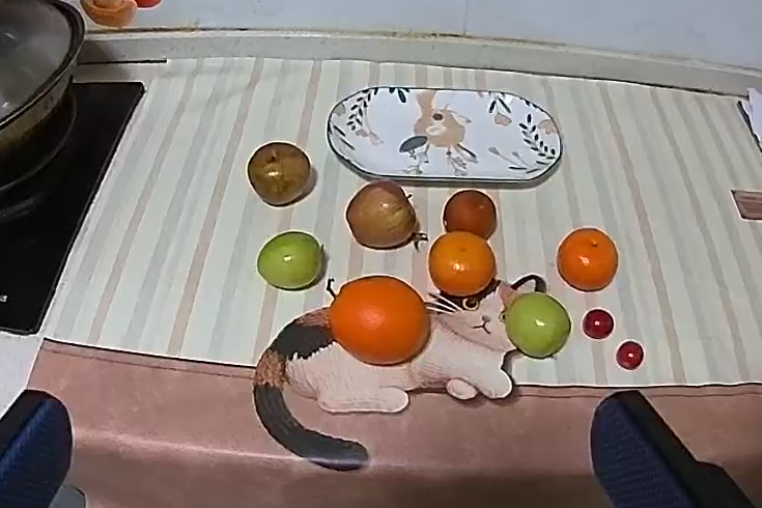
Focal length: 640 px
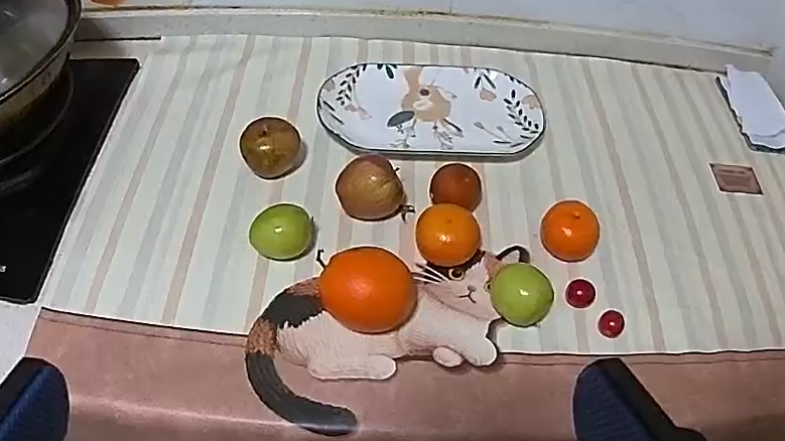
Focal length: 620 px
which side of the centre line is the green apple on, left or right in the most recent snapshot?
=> right
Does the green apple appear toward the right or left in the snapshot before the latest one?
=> right
